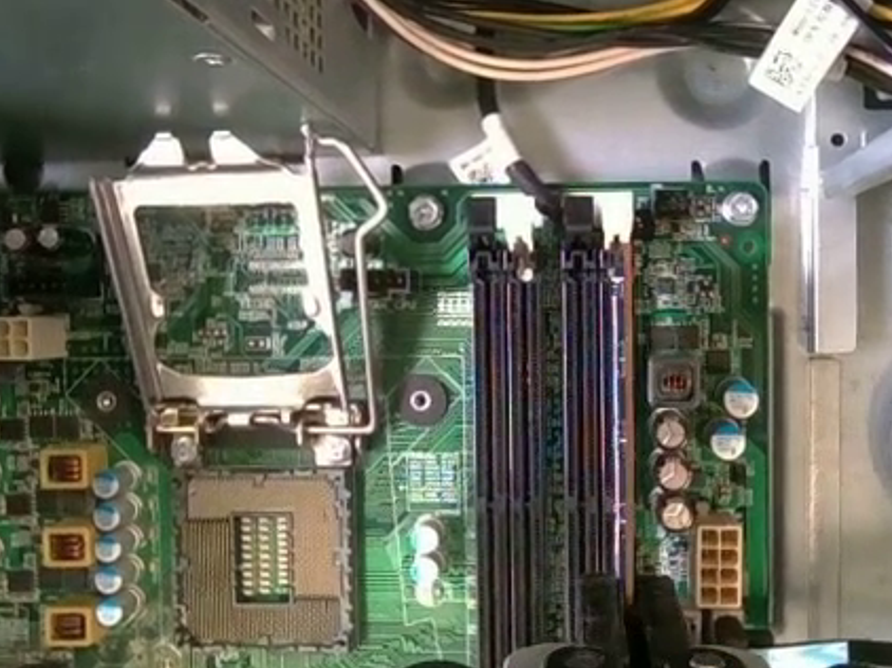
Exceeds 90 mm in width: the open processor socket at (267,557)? no
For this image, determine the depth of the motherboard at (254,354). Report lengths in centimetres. ~19.5 cm
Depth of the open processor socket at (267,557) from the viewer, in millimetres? ~196 mm
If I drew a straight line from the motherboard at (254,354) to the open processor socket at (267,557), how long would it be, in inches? ~1.9 in
